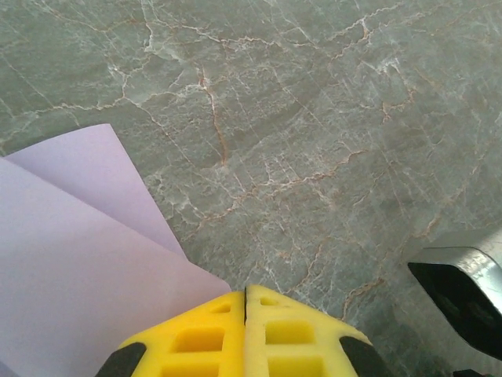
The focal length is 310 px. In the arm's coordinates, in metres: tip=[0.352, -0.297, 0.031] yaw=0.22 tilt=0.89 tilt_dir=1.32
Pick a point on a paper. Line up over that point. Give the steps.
Paper: pixel (86, 282)
Going straight down, the gripper lands at: (227, 302)
Error right in the image ≈ -0.046 m
Error up in the image ≈ 0.006 m
Image right, in the arm's axes = (cos(yaw), sin(yaw)) = (cos(0.22), sin(0.22)) = (0.976, 0.218)
Image up, in the arm's axes = (-sin(yaw), cos(yaw)) = (-0.218, 0.976)
Move = error right · image right + error up · image up = -0.046 · (0.976, 0.218) + 0.006 · (-0.218, 0.976) = (-0.046, -0.004) m
Goal = tip + move = (0.352, -0.297) + (-0.046, -0.004) = (0.306, -0.301) m
Length of the move = √((-0.046)² + (-0.004)²) = 0.046 m
Lined up to begin with (within 0.02 m)? 0.046 ≥ 0.02, so no
